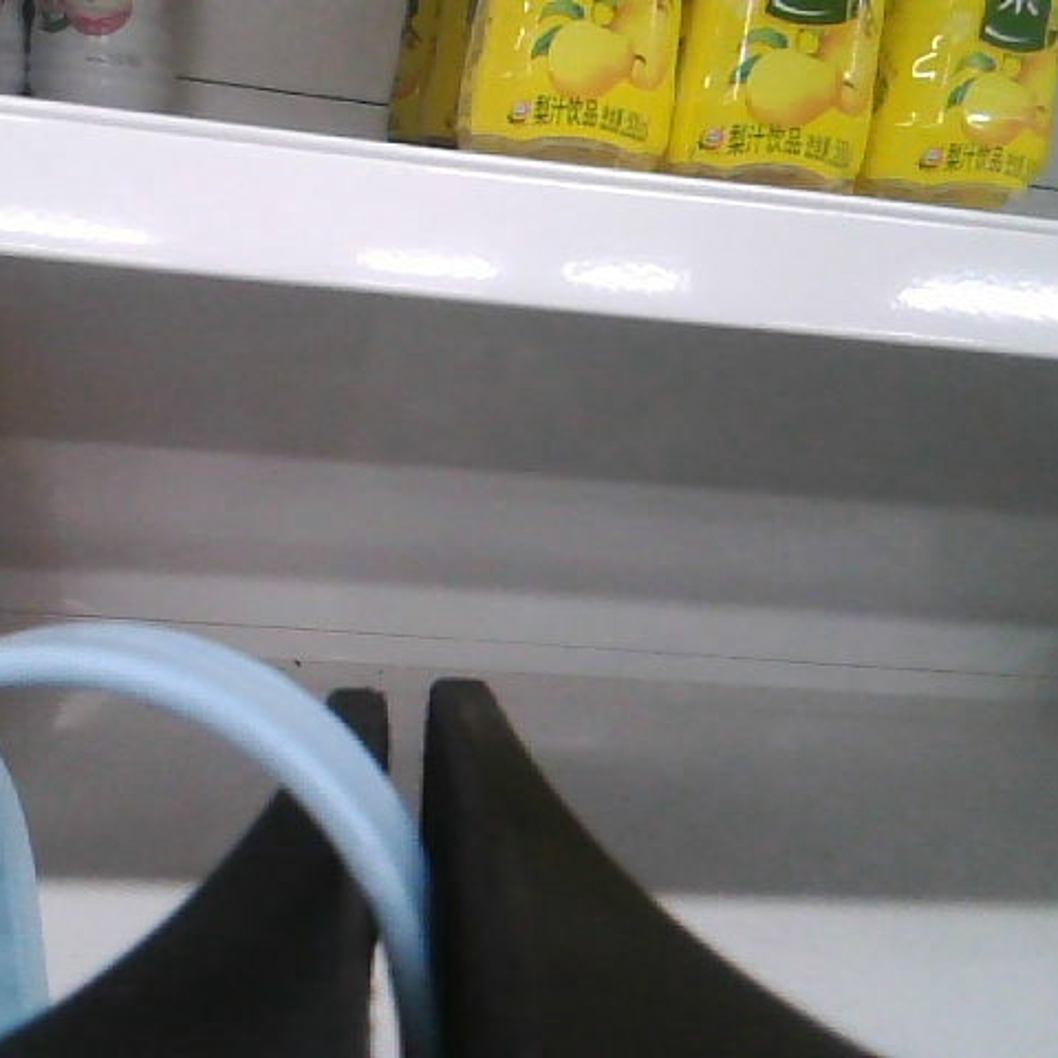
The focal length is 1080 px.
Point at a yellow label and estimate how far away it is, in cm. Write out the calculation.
Position in the image: (776, 71)
Edge pixels: (682, 73), (870, 95)
Span in the image = √((870 − 682)² + (95 − 73)²) = 189 px
Physical span ≈ 5.5 cm
Distance from the camera = focal length × physical span ÷ span in the image = 1080 × 5.5 ÷ 189 = 31.4 cm
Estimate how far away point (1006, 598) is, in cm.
70.4
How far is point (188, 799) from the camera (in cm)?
48.9
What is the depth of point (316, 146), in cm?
23.9
